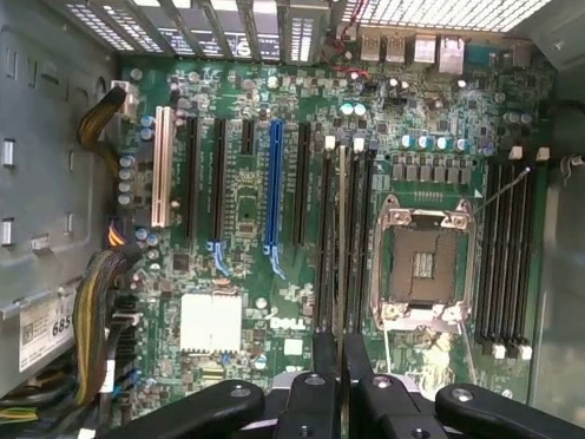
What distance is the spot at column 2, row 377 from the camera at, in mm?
The spot at column 2, row 377 sits about 229 millimeters away.

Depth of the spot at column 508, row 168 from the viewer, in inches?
It's roughly 13.4 inches from the lens.

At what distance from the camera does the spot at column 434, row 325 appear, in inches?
13.6 inches.

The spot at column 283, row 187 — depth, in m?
It's about 0.342 meters away.

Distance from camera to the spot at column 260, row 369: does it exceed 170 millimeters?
Yes

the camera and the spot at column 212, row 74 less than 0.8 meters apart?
Yes

